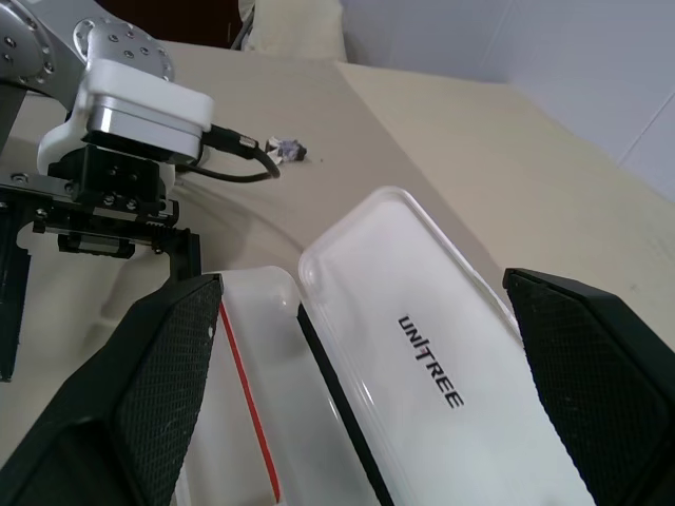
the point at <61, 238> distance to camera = 0.212 m
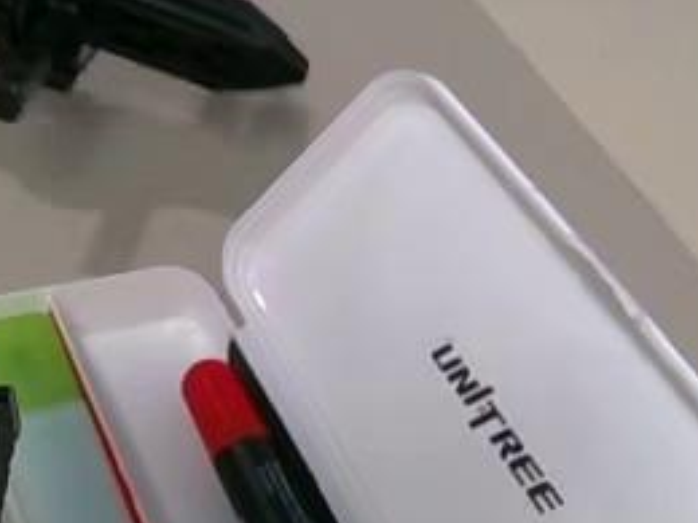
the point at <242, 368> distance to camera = 0.306 m
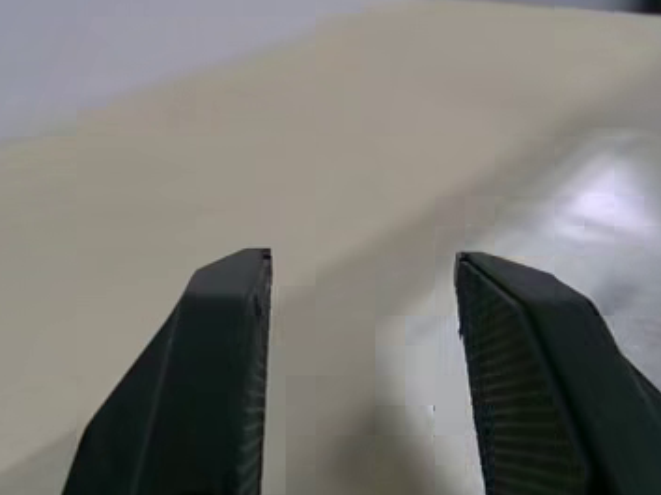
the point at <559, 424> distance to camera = 0.065 m
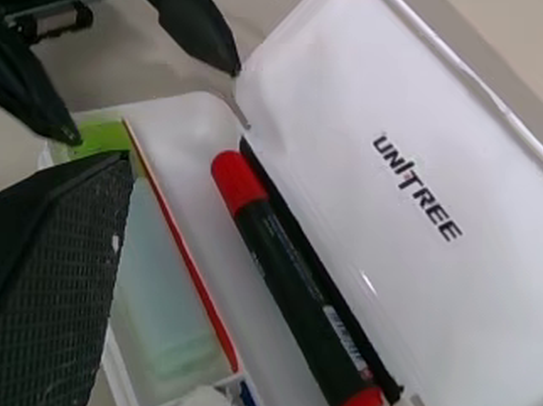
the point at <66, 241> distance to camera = 0.078 m
